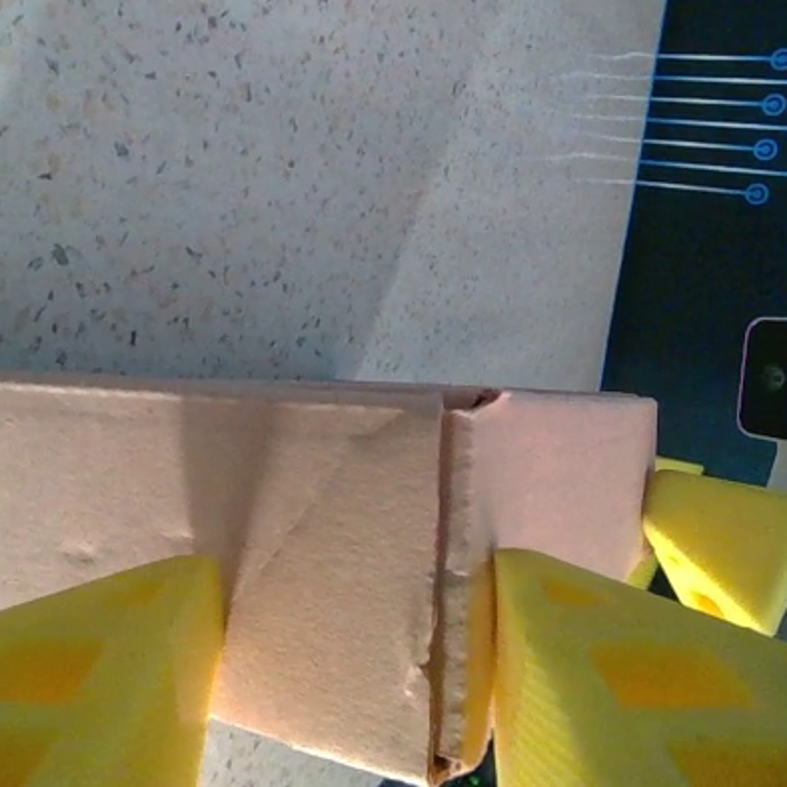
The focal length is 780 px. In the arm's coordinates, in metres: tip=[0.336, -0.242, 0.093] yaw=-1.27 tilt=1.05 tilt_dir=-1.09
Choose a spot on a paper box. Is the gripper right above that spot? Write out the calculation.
Paper box: at (192, 476)
Going straight down, the gripper lands at: (344, 592)
Offset right in the picture ≈ -0.001 m
Offset up in the picture ≈ 0.010 m
Picture right, in the arm's axes = (cos(yaw), sin(yaw)) = (cos(-1.27), sin(-1.27)) = (0.296, -0.955)
Picture up, in the arm's axes = (-sin(yaw), cos(yaw)) = (0.955, 0.296)
Move = offset right × picture right + offset up × picture up = -0.001 × (0.296, -0.955) + 0.010 × (0.955, 0.296) = (0.009, 0.004) m
New position = tip + move = (0.336, -0.242) + (0.009, 0.004) = (0.345, -0.238) m
Distance to move = √(0.009² + 0.004²) = 0.010 m
Lined up (within 0.02 m)? 0.010 < 0.02, so yes
